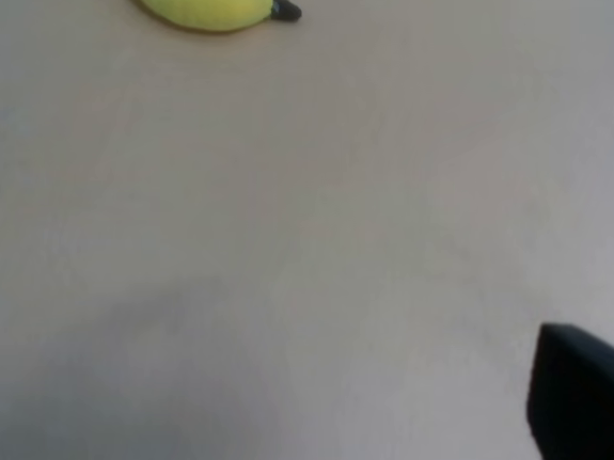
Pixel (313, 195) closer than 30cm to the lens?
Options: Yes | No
No
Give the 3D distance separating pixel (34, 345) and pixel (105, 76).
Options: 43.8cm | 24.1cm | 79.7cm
24.1cm
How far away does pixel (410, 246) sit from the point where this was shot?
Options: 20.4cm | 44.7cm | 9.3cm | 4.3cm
44.7cm
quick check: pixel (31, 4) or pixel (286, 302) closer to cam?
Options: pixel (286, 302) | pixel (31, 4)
pixel (286, 302)
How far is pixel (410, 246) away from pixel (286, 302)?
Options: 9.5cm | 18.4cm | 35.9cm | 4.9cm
9.5cm
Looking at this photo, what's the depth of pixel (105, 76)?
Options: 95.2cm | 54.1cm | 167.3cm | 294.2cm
54.1cm
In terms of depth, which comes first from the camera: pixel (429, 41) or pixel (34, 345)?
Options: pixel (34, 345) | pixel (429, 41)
pixel (34, 345)
